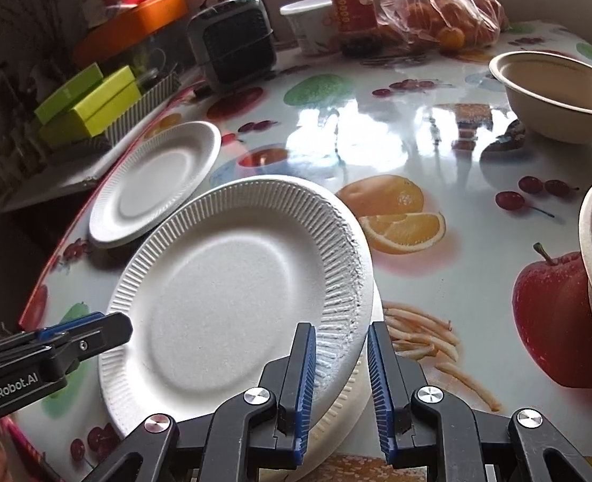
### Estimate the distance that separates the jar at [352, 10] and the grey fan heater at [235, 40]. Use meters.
0.167

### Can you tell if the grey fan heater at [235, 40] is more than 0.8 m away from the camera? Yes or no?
No.

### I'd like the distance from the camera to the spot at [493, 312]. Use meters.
0.141

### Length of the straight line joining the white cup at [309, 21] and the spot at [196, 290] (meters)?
0.435

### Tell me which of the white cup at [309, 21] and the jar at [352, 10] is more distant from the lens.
white cup

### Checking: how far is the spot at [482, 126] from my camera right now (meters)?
0.238

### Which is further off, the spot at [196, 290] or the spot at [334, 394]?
spot at [196, 290]

